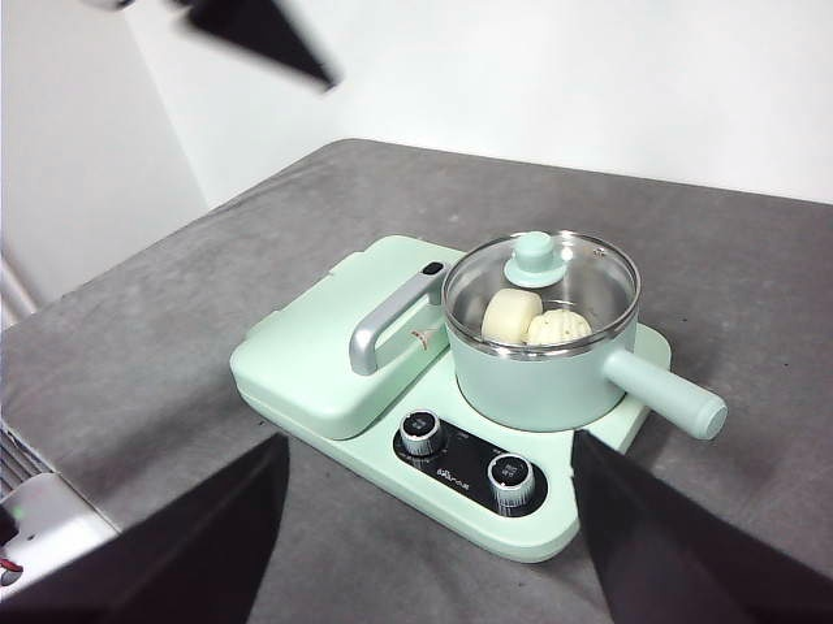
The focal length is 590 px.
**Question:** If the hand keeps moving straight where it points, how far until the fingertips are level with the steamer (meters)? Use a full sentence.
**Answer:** Along the tool axis, the steamer sits beyond the tool tip by 0.277 metres.

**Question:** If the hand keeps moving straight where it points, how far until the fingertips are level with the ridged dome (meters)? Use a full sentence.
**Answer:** Along the tool axis, the ridged dome sits beyond the tool tip by 0.325 metres.

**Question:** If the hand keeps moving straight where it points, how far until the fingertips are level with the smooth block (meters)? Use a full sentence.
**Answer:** Along the tool axis, the smooth block sits beyond the tool tip by 0.349 metres.

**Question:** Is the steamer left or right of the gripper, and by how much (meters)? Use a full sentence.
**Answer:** The lateral shift required before the jaws line up with the steamer is 0.082 metres to the right.

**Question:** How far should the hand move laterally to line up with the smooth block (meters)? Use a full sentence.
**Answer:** Measured sideways from the fingers, the position of the smooth block is 0.070 metres to the right.

